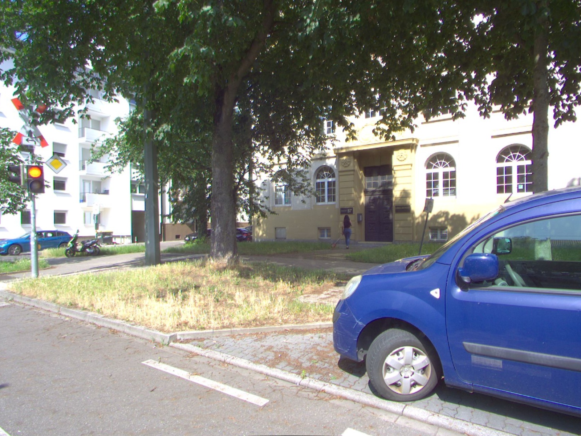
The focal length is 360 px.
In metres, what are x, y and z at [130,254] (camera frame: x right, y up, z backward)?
(-8.04, -1.75, -17.84)

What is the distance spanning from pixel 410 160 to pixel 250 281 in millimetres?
13509

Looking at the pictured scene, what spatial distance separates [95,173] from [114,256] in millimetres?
19168

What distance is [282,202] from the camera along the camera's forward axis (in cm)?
2438

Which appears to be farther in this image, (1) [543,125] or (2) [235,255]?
(2) [235,255]

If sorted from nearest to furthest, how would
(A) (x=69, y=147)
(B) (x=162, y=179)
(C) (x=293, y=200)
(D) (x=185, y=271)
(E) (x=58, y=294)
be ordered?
(E) (x=58, y=294), (D) (x=185, y=271), (B) (x=162, y=179), (C) (x=293, y=200), (A) (x=69, y=147)

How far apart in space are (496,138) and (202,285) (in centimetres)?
1583

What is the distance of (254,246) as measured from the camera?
17.6 m

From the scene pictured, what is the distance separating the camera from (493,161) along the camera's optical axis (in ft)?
56.1

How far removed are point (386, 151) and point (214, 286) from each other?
1519 centimetres

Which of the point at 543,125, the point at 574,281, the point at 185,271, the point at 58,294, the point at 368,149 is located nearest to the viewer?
the point at 574,281

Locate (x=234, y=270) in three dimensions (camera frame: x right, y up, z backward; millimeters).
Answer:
(-1409, -1254, -8880)

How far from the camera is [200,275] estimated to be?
8.90 metres

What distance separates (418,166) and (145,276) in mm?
15161

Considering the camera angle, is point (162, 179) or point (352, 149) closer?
point (162, 179)

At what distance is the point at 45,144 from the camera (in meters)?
10.0

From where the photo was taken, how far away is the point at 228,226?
32.5ft

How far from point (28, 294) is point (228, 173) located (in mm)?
5267

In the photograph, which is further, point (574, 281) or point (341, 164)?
point (341, 164)

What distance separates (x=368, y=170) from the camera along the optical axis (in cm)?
2101

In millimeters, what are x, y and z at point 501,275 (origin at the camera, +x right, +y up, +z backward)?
(1500, -391, -2540)

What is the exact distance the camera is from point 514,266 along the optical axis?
2.67 m

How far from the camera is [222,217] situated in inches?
386
